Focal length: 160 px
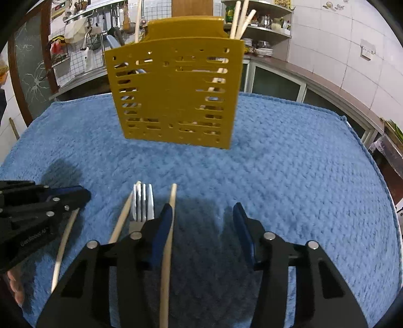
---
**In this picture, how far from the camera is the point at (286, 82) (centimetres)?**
Roughly 83.4 centimetres

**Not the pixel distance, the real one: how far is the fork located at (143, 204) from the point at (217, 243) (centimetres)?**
Roughly 7.6 centimetres

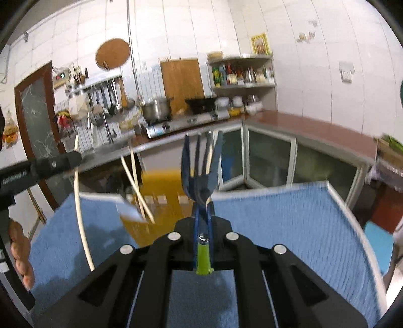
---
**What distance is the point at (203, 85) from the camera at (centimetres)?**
Roughly 161.2 centimetres

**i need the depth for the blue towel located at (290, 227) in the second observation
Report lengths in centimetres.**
Roughly 30.0 centimetres

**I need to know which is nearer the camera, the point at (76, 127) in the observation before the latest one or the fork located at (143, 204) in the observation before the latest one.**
The fork located at (143, 204) in the observation before the latest one

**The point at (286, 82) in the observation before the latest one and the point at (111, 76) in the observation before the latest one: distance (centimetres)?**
Roughly 107.6 centimetres

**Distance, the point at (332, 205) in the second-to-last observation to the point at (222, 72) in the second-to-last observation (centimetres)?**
Roughly 19.4 centimetres

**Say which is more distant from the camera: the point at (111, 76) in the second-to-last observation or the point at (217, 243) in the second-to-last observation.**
The point at (111, 76) in the second-to-last observation

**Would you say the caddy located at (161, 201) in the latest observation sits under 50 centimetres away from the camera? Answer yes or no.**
Yes

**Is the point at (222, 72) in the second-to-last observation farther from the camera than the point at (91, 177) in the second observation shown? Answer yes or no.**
No

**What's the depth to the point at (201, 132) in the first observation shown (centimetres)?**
Roughly 18.2 centimetres

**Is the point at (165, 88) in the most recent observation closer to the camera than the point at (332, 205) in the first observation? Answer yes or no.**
No

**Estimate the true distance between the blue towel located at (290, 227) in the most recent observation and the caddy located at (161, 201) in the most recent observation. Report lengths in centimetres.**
Roughly 29.5 centimetres

